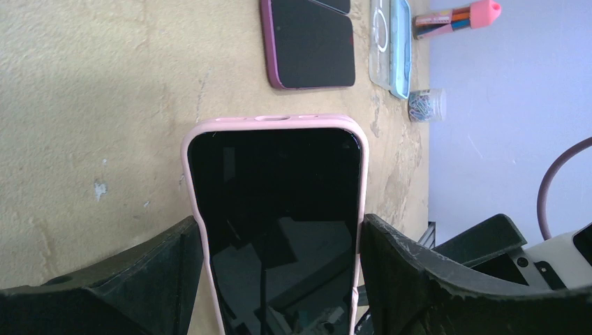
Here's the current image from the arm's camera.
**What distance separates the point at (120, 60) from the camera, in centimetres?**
Somewhere near 13.5 cm.

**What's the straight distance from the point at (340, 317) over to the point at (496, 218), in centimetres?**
Roughly 12.2 cm in a straight line.

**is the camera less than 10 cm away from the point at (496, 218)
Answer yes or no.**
no

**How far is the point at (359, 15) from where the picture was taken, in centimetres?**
Close to 35.1 cm.

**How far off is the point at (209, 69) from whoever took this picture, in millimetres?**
Roughly 177 mm from the viewpoint.

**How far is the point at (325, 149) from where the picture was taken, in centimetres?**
It's roughly 11.6 cm from the lens.

